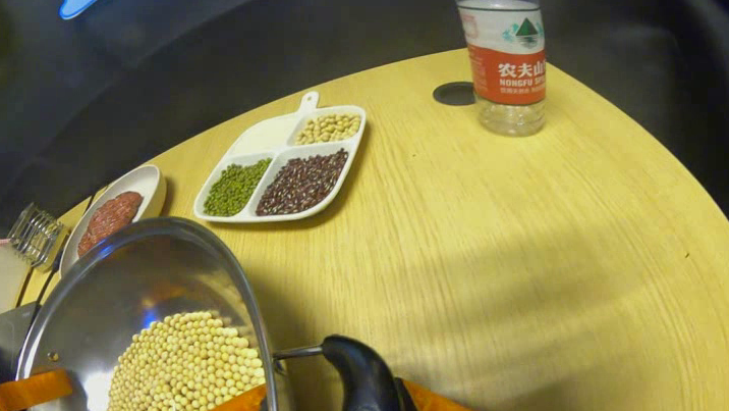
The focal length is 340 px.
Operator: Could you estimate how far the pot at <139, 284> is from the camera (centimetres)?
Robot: 20.1 centimetres
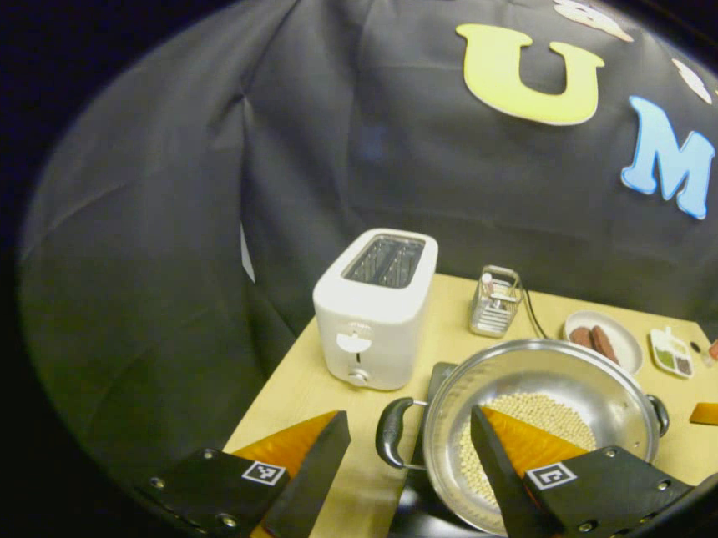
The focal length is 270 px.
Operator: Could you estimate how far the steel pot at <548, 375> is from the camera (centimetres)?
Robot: 24.5 centimetres
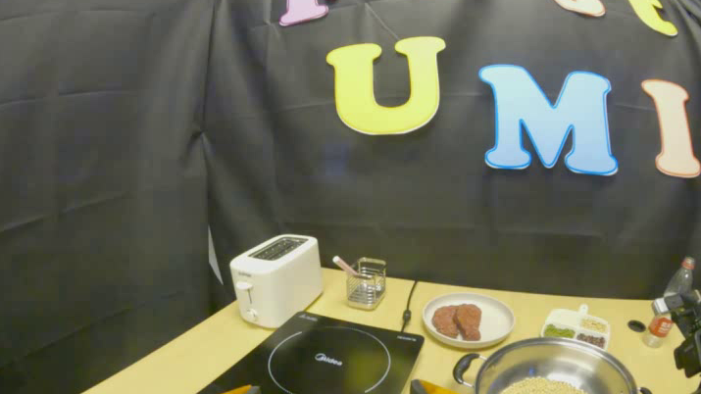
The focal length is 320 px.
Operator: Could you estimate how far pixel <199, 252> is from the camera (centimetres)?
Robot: 104.3 centimetres
